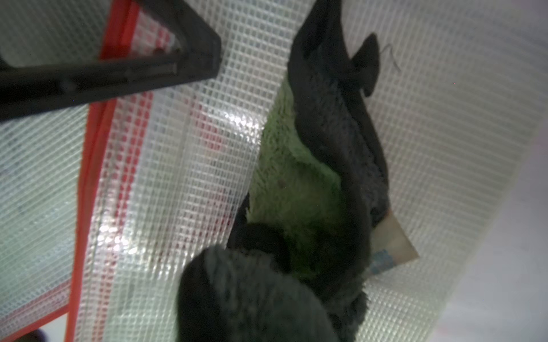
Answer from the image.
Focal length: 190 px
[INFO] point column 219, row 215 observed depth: 9.5 centimeters
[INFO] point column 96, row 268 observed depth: 9.7 centimeters
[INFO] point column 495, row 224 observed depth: 9.6 centimeters
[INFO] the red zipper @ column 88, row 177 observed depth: 8.8 centimeters
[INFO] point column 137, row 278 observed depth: 9.8 centimeters
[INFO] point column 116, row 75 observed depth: 6.6 centimeters
